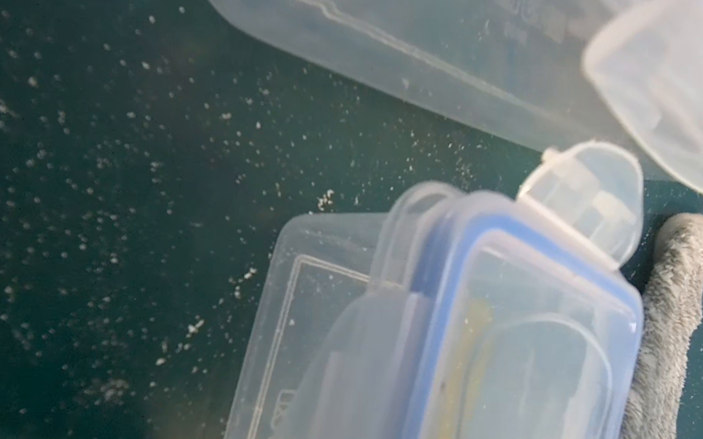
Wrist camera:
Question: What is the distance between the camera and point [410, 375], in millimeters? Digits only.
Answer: 68

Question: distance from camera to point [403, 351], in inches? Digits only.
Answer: 2.7

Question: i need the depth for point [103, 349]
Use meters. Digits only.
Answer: 0.092

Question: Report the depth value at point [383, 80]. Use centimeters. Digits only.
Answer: 12.8

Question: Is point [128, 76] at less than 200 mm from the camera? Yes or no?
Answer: yes

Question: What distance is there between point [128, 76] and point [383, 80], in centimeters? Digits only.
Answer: 6.2

